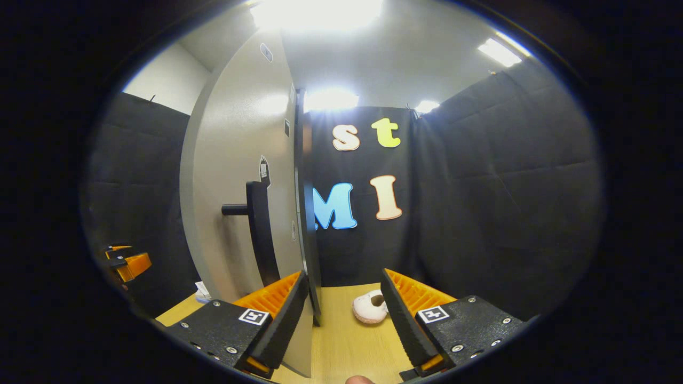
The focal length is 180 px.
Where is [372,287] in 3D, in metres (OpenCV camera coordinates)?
(0.149, 0.517, 0.721)

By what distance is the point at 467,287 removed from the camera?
0.547 meters

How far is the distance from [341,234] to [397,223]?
0.331 meters

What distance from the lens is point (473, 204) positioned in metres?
0.627

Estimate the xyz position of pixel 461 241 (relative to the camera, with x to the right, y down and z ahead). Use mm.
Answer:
(591, 255, 662)

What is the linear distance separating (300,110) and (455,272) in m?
1.034

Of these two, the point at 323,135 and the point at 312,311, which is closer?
the point at 312,311

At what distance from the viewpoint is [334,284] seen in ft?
2.791

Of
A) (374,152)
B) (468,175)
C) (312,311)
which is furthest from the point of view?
(374,152)

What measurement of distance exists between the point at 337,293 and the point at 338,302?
0.224ft

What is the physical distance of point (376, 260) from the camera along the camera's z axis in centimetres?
89.2

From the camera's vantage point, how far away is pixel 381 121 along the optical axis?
3.671ft

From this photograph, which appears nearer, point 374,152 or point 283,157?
point 283,157

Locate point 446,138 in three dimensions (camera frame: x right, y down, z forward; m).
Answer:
(0.605, -0.379, 0.798)

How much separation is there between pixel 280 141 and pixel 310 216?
0.893ft

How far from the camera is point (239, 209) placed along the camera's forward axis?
130 mm

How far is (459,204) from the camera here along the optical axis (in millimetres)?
710

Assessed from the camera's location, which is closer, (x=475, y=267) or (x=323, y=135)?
(x=475, y=267)

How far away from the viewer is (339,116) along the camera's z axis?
3.720ft

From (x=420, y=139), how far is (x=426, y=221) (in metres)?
0.608

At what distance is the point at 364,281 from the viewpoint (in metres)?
0.861

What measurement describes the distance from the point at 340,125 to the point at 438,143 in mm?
679

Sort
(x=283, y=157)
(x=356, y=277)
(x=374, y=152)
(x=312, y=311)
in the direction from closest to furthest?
(x=283, y=157)
(x=312, y=311)
(x=356, y=277)
(x=374, y=152)
